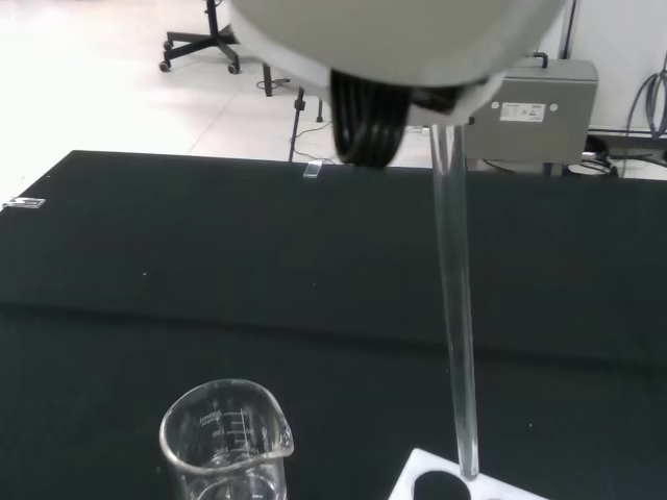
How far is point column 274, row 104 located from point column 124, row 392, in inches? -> They're about 101 in apart.
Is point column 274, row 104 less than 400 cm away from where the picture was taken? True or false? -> true
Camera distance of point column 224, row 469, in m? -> Its depth is about 0.33 m.
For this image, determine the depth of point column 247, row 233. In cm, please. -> I'd estimate 71 cm.
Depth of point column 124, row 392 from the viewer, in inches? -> Looks like 20 in.
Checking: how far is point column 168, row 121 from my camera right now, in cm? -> Point column 168, row 121 sits about 281 cm away.
